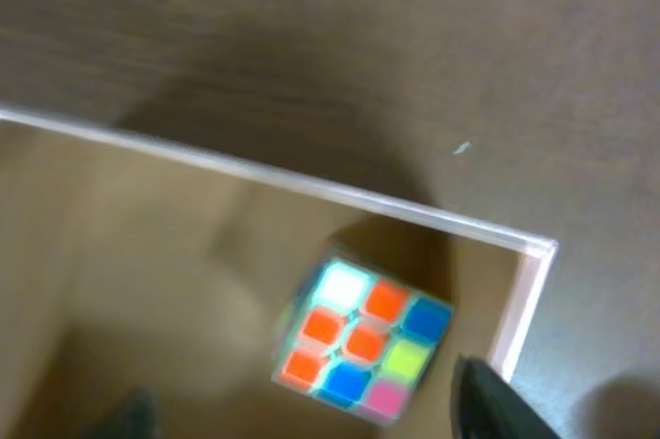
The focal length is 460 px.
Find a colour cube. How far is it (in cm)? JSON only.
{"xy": [365, 323], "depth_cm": 19.3}
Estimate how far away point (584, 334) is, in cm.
24.6
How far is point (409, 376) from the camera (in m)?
0.20
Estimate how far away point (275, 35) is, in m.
0.23
